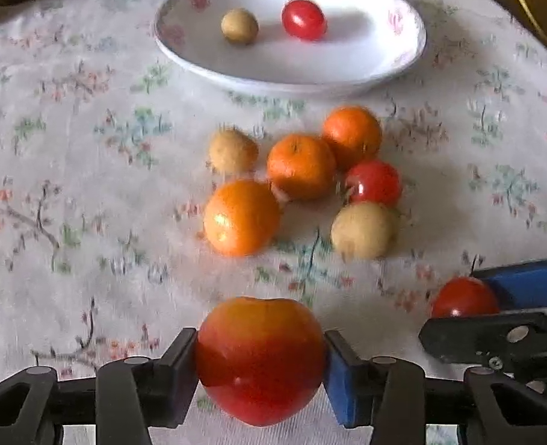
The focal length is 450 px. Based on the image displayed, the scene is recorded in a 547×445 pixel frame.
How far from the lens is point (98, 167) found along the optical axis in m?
0.23

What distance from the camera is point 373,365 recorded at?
0.347ft

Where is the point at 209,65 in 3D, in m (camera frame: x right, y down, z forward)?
(-0.041, -0.101, 0.277)

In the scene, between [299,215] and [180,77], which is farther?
[180,77]

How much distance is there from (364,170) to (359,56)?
12.9cm

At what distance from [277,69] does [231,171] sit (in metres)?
0.10

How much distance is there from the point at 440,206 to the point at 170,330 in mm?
149

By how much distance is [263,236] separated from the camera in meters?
0.19

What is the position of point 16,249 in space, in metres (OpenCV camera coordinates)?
(-0.127, 0.013, 0.197)

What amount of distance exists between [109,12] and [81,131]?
17.1 cm

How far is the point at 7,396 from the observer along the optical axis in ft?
0.25

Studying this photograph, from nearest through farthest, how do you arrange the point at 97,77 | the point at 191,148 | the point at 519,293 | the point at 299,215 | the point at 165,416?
the point at 165,416 < the point at 519,293 < the point at 299,215 < the point at 191,148 < the point at 97,77

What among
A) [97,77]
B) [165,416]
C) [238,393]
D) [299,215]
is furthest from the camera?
[97,77]

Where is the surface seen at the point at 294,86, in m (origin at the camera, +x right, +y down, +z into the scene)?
(0.011, -0.070, 0.224)

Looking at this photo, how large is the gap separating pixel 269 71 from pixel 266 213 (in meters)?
0.13

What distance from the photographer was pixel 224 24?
0.29 m

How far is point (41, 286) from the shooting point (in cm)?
18.6

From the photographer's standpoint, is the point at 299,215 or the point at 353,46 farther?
the point at 353,46

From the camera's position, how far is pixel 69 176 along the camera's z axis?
0.23m

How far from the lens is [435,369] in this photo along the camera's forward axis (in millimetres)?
172

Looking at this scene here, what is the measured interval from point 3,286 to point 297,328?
0.14 m

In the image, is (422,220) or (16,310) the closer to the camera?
(16,310)

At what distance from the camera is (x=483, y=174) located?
0.792ft
